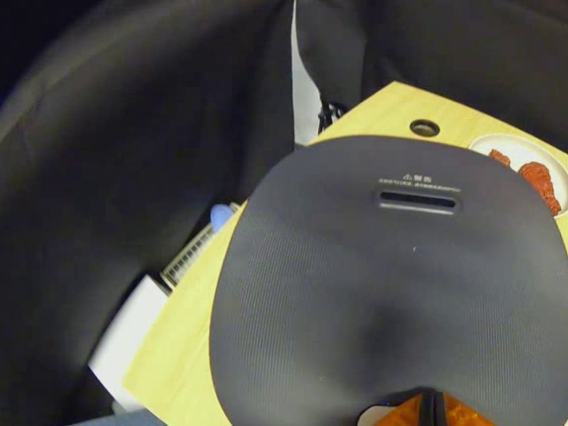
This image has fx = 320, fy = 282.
I'd like the distance from the camera to the spot at pixel (443, 92).
a. 870 millimeters
b. 614 millimeters

b.

Do you think the spot at pixel (479, 140) or the spot at pixel (483, 317) is closer to the camera?
a. the spot at pixel (479, 140)
b. the spot at pixel (483, 317)

b.

The spot at pixel (231, 75) — depth?
a. 819 millimeters
b. 578 millimeters
c. 288 millimeters
d. 408 millimeters

a.

If I'm looking through this camera, how far away is the spot at pixel (442, 239)?
a. 162 millimeters
b. 235 millimeters

a.

Depth estimate for the spot at pixel (333, 337), please.
a. 298 millimeters
b. 142 millimeters

b.

distance from the spot at pixel (231, 75) to the spot at pixel (483, 317)?
a. 601 millimeters
b. 402 millimeters
c. 898 millimeters

c.

Let me know the depth of the spot at pixel (559, 134).
a. 932 millimeters
b. 449 millimeters
c. 216 millimeters
d. 104 millimeters

b.

